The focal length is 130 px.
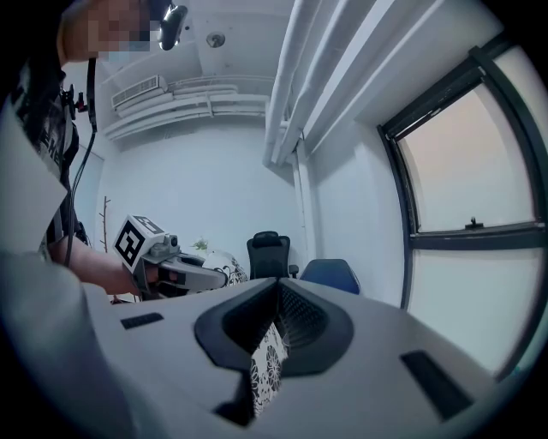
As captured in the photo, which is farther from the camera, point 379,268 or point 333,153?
point 333,153

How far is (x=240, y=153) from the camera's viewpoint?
5.668 feet

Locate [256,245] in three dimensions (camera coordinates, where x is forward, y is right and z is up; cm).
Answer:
(149.8, -23.4, -34.2)

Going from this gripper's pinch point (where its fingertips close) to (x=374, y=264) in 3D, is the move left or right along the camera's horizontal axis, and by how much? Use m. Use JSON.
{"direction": "right", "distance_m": 0.642}

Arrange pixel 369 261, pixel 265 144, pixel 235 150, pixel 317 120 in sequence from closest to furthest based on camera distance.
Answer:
pixel 369 261, pixel 317 120, pixel 265 144, pixel 235 150

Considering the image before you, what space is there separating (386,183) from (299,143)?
3.152 feet

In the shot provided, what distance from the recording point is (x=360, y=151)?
72.6 centimetres

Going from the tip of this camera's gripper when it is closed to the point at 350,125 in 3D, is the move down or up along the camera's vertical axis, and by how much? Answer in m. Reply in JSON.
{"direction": "up", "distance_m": 0.733}

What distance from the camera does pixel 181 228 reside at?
149.7cm

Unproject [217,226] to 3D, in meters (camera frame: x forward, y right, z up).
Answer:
(1.585, -0.754, -0.129)

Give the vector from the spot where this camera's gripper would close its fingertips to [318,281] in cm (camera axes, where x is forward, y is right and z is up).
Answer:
(76.4, 31.6, -42.5)

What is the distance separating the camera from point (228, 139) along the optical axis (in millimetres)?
1717

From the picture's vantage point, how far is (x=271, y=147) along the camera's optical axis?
1360mm

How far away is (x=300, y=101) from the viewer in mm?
769

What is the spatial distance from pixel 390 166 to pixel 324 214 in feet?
2.536

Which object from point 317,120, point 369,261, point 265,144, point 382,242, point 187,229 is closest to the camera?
point 382,242

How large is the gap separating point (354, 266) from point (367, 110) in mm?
1144

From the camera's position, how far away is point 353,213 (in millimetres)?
902

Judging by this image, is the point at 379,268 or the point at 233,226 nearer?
the point at 379,268

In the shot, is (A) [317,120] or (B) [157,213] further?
(B) [157,213]

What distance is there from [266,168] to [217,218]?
95.9 centimetres

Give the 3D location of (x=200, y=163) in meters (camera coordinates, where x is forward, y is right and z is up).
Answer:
(1.620, -1.079, 0.765)

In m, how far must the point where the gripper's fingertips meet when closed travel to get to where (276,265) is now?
1.402

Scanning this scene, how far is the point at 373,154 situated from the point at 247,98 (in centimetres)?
163.0

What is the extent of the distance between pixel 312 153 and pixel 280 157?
1.332 feet

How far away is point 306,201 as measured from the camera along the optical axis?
122.9 cm

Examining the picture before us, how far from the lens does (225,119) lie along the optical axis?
1738mm
